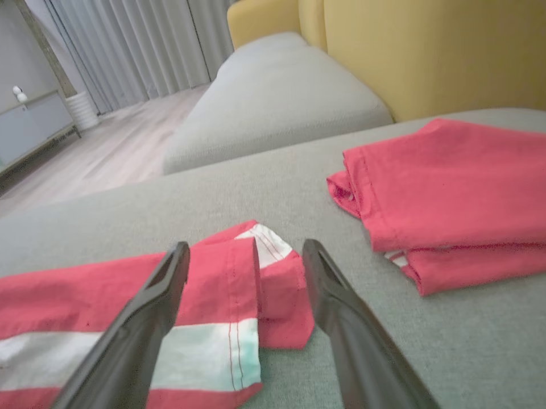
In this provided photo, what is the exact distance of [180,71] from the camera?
358.5cm

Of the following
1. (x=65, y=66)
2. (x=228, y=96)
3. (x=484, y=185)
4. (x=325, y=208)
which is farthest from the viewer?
(x=65, y=66)

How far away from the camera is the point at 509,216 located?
8.22 inches

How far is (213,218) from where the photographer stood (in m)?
0.31

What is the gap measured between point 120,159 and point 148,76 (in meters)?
2.27

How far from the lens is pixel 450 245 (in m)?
0.20

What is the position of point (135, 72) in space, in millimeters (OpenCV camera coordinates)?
(-1779, -1711, 3553)

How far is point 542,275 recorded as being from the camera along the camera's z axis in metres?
0.19

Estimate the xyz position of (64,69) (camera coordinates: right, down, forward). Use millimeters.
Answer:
(-2396, -1570, 3052)

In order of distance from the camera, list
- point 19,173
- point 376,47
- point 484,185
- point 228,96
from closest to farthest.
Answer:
point 484,185 < point 376,47 < point 228,96 < point 19,173

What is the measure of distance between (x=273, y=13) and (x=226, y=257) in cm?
288.7

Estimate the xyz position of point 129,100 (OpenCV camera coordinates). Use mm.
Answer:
(-1960, -1428, 3748)

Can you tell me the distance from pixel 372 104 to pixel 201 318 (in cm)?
62.7

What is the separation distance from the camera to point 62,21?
10.471 feet

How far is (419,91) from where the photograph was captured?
0.58 meters

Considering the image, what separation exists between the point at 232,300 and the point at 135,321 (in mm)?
108

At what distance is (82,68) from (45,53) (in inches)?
30.46

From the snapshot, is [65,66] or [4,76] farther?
[65,66]

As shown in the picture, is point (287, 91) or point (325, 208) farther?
point (287, 91)

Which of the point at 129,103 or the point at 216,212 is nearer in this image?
the point at 216,212

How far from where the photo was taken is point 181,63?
11.606 ft

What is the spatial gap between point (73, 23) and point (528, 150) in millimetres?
4485

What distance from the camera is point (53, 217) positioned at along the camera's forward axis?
0.43 meters
